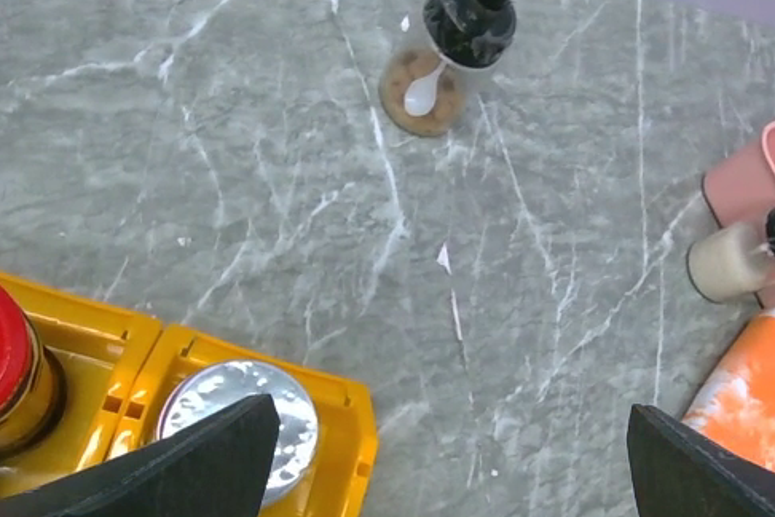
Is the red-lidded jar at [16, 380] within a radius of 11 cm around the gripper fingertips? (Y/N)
N
